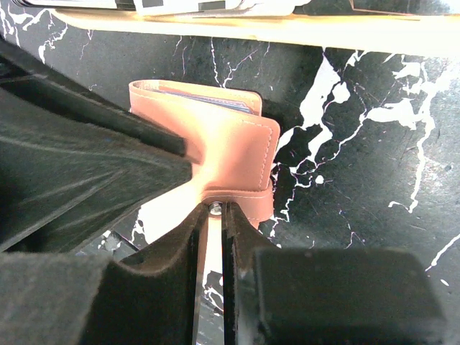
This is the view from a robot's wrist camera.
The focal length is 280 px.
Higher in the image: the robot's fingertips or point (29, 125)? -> Point (29, 125)
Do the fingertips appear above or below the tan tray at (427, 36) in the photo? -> Below
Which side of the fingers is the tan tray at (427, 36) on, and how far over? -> Right 5.7 cm
